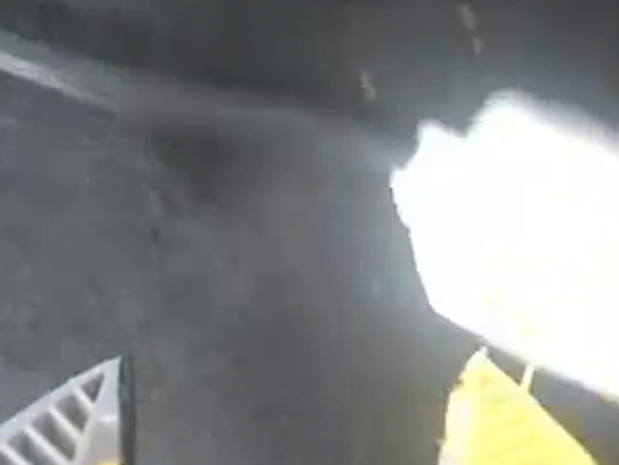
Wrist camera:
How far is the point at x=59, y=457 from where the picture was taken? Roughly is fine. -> ~4 in
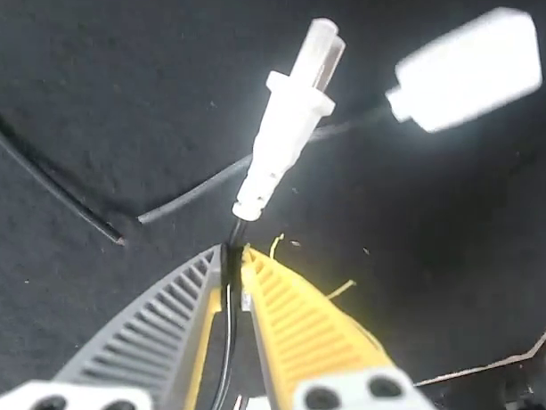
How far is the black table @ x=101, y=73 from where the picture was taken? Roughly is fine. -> ~7 in
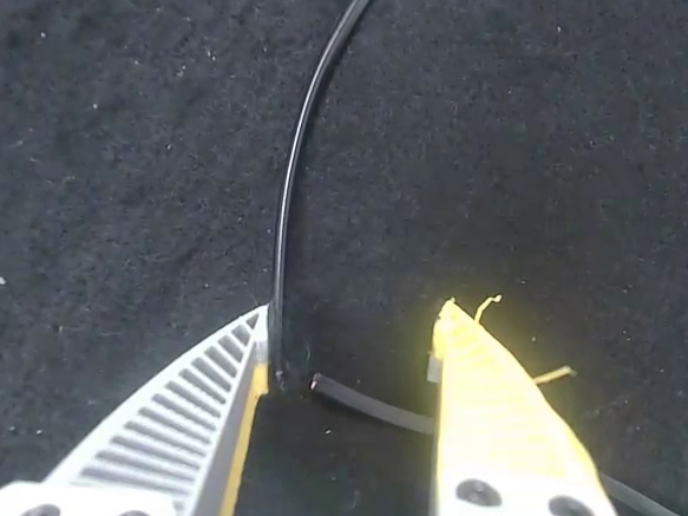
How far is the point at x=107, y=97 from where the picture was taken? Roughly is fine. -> ~5 in
